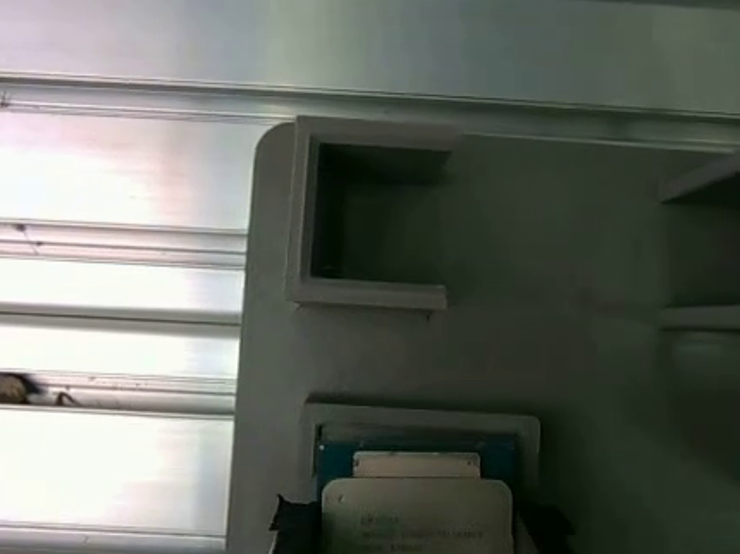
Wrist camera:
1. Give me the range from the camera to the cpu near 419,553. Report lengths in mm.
About 151 millimeters.
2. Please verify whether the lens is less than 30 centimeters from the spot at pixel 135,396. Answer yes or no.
yes
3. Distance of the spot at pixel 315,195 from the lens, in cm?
The depth is 14.2 centimeters.
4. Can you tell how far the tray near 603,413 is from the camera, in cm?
Roughly 17.6 centimeters from the viewpoint.
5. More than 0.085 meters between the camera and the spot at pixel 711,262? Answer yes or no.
yes
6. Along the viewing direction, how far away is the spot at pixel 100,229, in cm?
I'd say 18.4 centimeters.
